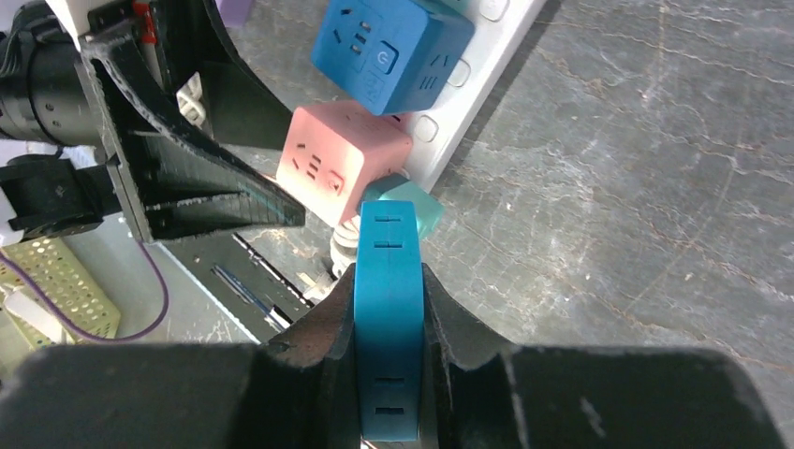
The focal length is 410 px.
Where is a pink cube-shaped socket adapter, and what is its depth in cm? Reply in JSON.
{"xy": [345, 149], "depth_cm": 24.1}
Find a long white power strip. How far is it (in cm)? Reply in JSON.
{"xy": [503, 18], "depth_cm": 22.9}
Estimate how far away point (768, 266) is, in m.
0.229
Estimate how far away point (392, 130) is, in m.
0.273
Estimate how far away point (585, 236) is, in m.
0.274
